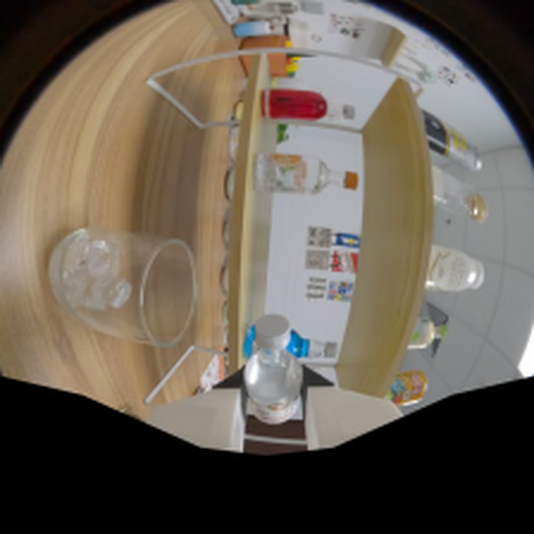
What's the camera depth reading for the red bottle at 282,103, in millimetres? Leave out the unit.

158

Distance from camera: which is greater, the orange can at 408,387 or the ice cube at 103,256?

orange can

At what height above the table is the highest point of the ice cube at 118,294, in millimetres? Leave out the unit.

128

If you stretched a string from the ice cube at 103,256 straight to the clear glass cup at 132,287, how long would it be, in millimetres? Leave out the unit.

31

